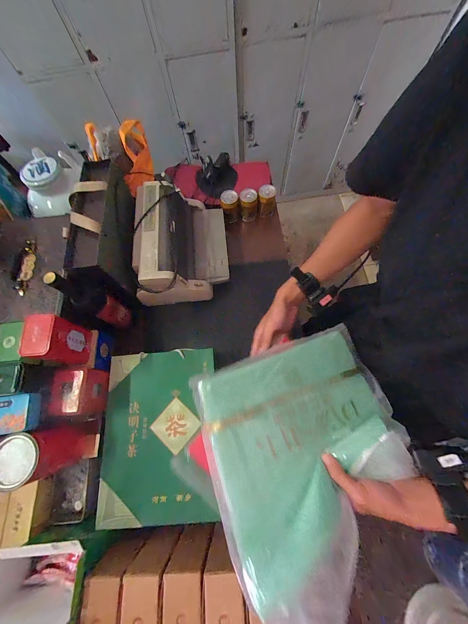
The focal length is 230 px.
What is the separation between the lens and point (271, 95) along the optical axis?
1.120 metres

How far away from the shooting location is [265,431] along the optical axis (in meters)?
0.373

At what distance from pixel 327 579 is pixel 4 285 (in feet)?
2.587

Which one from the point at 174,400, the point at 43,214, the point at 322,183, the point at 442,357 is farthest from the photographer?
the point at 322,183

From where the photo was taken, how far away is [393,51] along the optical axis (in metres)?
0.964

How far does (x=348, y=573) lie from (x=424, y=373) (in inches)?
12.12

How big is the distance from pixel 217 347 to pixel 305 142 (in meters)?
1.274

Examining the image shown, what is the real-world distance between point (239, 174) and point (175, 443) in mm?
918

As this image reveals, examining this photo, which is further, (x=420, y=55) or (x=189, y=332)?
(x=420, y=55)

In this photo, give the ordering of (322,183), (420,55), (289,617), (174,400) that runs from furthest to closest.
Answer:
(322,183)
(420,55)
(174,400)
(289,617)

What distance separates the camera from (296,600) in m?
0.268

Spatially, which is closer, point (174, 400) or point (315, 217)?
point (174, 400)

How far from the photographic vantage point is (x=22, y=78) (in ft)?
3.518

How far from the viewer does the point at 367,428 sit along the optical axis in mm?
366

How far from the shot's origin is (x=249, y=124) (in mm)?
1187

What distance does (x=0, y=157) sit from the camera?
124.6 centimetres

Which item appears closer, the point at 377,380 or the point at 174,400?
the point at 377,380

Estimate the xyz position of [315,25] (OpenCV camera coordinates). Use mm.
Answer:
(293, -1036, 848)

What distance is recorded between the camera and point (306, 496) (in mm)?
334

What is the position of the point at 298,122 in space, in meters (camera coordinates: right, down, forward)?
(0.322, -0.942, 1.165)

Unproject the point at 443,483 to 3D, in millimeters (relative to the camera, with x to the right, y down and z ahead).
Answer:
(293, 240, 328)

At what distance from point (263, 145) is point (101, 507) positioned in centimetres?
165.6

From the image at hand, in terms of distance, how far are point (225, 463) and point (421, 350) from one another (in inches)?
14.95
